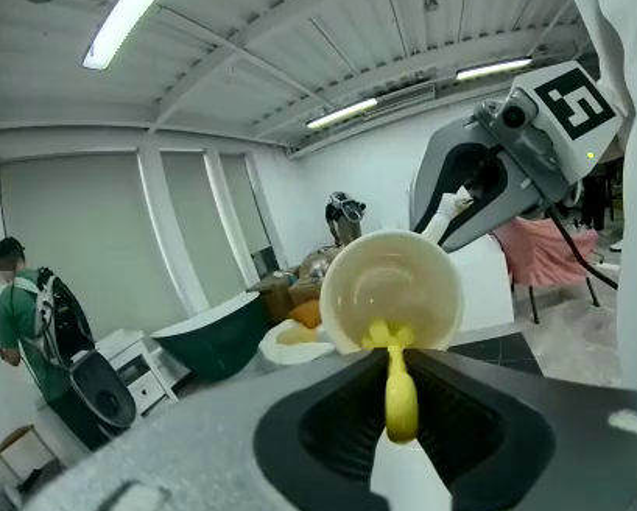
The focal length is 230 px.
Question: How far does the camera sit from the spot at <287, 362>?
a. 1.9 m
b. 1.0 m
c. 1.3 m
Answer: a.

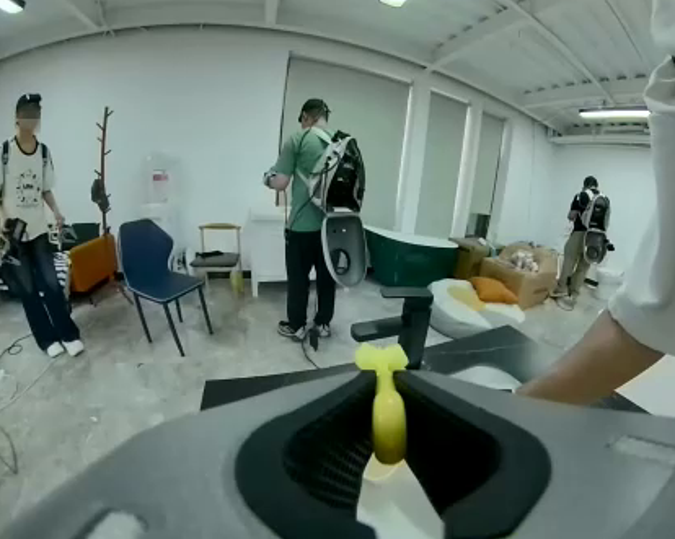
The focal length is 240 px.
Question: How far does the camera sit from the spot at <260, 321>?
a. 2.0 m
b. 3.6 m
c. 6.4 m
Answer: a.

